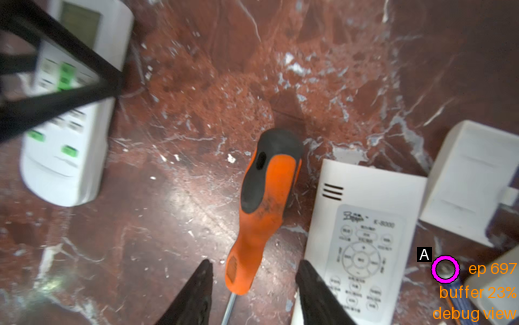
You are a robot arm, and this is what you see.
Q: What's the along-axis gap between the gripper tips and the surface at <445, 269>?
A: 0.8 cm
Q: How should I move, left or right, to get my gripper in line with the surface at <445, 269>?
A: right
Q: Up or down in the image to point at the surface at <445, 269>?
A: down
